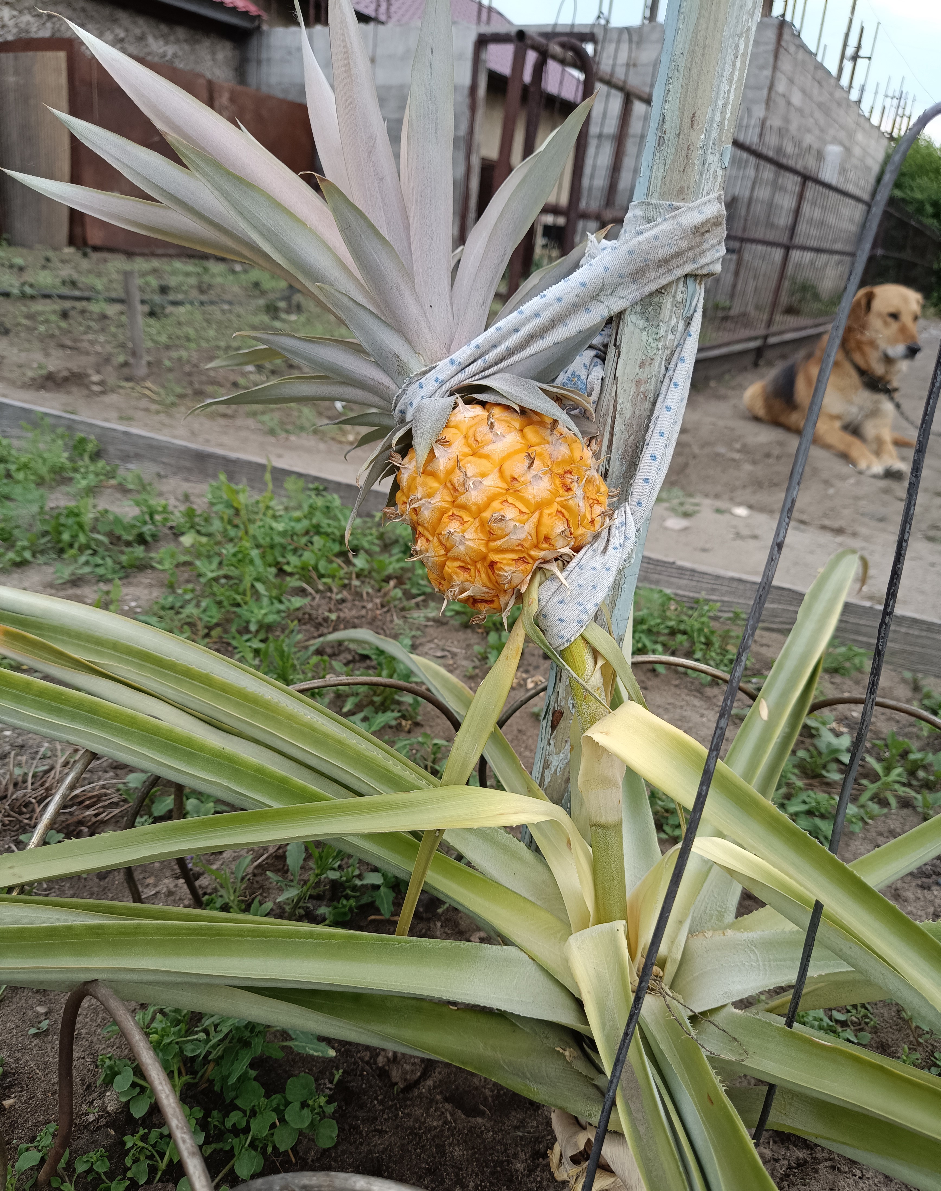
**What's the grasp width for the pineapple stem at (598, 787) in cm?**
2.1 centimetres

**Measure the width of the pineapple fruit at (498, 501) from the image. Report lengths in cm.**
9.9 centimetres

**How far away does the polka dot cloth strip at (629, 517) sit from the point where this was shot in cm?**
49.6 centimetres

